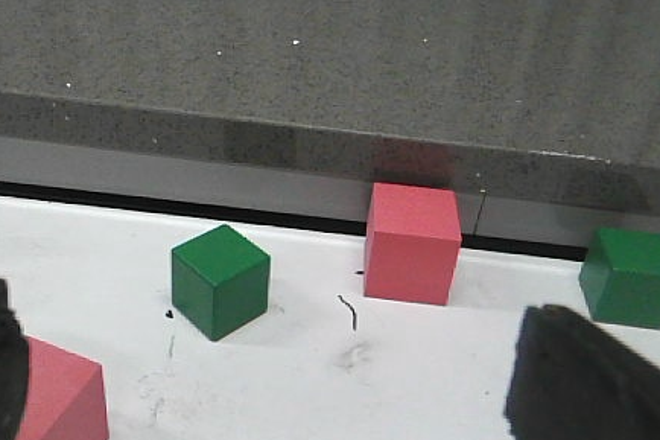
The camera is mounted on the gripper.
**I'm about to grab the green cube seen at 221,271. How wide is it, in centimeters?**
7.3

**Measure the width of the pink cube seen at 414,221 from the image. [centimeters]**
6.1

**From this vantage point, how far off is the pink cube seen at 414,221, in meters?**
0.517

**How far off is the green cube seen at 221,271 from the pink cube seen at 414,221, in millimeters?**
140

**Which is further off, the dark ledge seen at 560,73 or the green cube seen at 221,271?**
dark ledge

